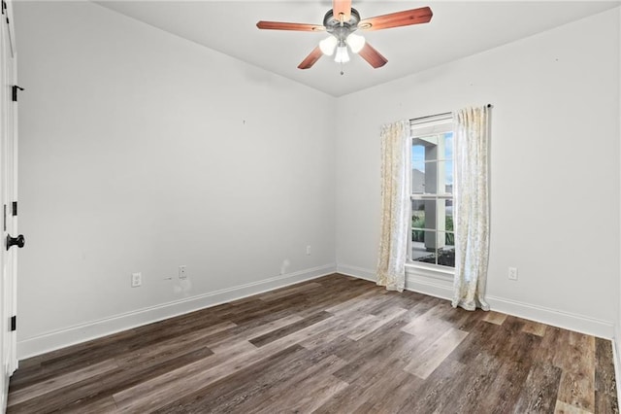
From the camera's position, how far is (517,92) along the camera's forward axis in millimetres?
3098

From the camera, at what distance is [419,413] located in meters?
1.72

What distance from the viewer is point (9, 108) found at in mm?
1879

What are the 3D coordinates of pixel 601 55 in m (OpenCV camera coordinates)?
(2.52, -1.31, 2.66)

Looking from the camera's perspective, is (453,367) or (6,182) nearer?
(6,182)

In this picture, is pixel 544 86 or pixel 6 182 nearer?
pixel 6 182

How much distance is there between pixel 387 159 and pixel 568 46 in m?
2.05

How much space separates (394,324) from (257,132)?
264 centimetres

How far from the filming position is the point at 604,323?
264 cm

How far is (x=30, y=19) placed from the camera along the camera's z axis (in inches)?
89.8

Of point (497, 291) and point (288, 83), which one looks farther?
point (288, 83)

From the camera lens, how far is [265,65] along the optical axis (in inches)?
146

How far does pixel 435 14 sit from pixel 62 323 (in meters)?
4.01

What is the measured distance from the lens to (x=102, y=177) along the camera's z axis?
103 inches

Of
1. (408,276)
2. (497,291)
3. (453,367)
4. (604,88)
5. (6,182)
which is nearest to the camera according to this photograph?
(6,182)

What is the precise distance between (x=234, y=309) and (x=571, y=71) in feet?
13.1

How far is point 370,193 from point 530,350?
2564 millimetres

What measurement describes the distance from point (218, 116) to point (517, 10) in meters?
2.96

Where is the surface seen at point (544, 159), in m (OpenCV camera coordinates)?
(2.25, -0.45, 2.95)

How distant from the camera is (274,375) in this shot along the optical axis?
82.1 inches

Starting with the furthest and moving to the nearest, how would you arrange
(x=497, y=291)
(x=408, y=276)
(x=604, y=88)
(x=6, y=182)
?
1. (x=408, y=276)
2. (x=497, y=291)
3. (x=604, y=88)
4. (x=6, y=182)

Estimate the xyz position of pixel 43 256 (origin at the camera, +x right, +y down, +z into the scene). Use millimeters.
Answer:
(-2050, 376, 2352)

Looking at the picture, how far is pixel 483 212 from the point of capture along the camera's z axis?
3.29 m
